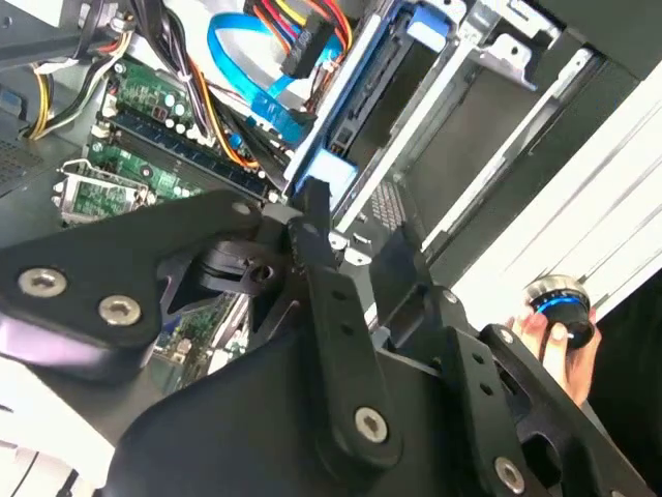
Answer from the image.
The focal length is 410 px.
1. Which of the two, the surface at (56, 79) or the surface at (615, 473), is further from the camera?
the surface at (56, 79)
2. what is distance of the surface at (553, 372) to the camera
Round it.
approximately 40 cm
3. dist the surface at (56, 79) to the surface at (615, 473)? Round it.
approximately 42 cm
